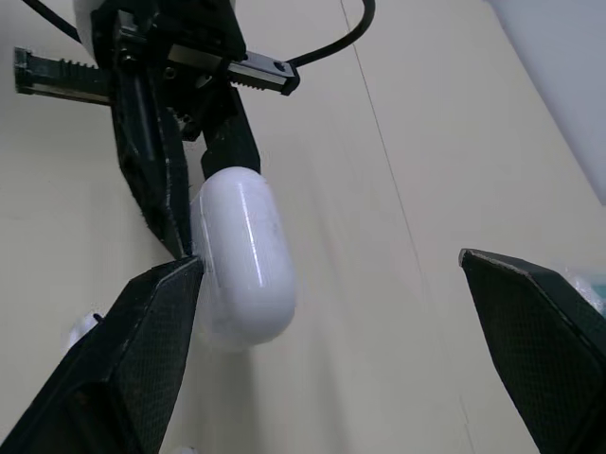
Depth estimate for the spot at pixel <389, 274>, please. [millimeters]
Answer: 300 mm
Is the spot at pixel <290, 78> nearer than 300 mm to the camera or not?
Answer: yes
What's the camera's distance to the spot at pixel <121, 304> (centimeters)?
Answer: 6.8 cm
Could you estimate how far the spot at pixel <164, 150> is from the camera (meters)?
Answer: 0.114 m
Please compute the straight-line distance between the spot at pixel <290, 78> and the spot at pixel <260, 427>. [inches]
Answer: 7.2 in
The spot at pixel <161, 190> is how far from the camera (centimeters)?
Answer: 10.8 cm
